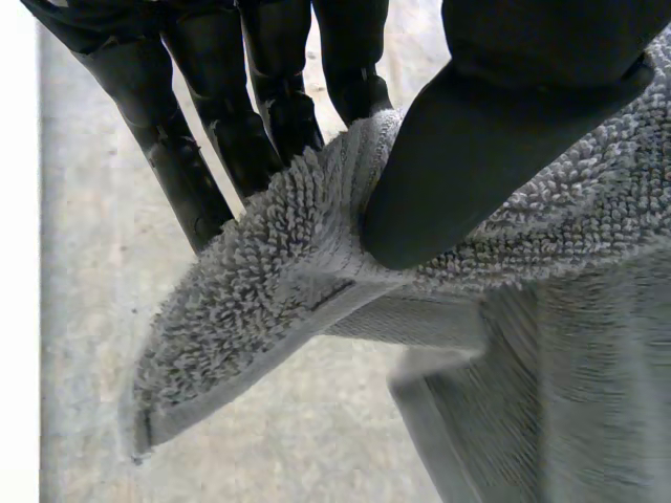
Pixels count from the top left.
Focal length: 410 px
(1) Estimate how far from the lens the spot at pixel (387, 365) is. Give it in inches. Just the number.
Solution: 23.6
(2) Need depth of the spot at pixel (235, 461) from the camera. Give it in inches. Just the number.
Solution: 21.9
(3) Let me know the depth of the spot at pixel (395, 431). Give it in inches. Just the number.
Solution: 23.0
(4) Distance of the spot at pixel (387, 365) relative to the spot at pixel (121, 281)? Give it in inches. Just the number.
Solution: 15.9
